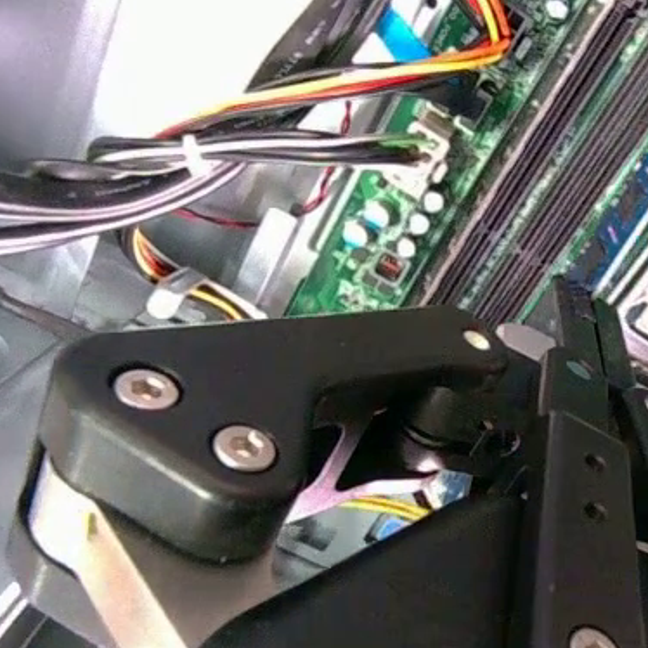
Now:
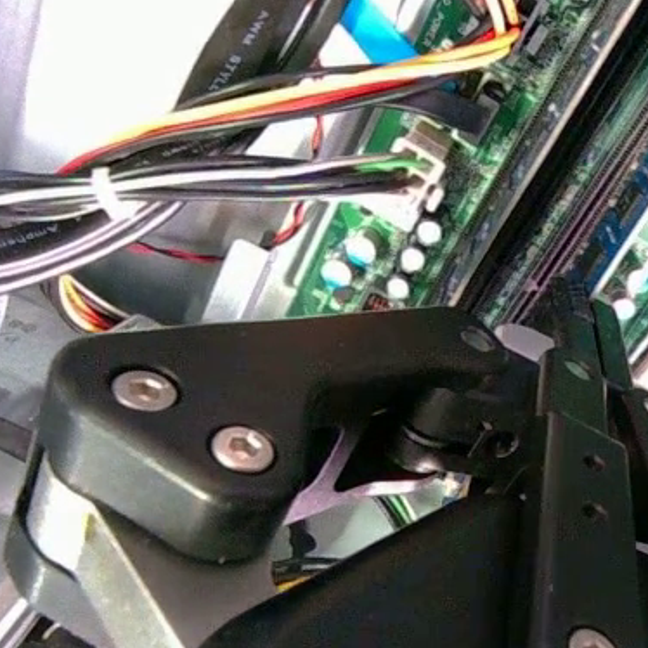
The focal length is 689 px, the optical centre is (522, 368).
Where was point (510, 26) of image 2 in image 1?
[502, 37]
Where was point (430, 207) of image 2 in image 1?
[435, 179]
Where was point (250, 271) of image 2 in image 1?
[280, 235]
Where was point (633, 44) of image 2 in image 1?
[599, 54]
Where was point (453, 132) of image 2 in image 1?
[455, 120]
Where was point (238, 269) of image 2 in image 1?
[270, 234]
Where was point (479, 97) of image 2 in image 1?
[477, 92]
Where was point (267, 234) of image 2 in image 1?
[295, 205]
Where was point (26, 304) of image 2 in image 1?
[111, 245]
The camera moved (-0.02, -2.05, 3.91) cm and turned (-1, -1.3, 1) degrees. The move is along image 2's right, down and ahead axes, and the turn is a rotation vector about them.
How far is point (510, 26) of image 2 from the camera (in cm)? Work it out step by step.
In image 1: (502, 37)
Lens distortion: small
Corrected for the turn = (502, 37) rotated by (1, 1.3, -1) degrees = (512, 23)
Parallax in y = 23 - 26 = -3 px, too small to triangulate
Depth ≈ 13.1 cm
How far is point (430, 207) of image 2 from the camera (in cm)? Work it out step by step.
In image 1: (435, 179)
Lens distortion: small
Corrected for the turn = (435, 179) rotated by (1, 1.3, -1) degrees = (447, 168)
Parallax in y = 168 - 207 = -39 px
Pixels from centre = 168 - 368 = -200 px
Depth = (focal length * move down - pixels from centre * move ahead) / parallax = (689 * (-2.05) - (-200) * 3.91) / (-39) = (-1412.45 - (-782)) / (-39) = -630.45 / (-39) = 16.2 cm
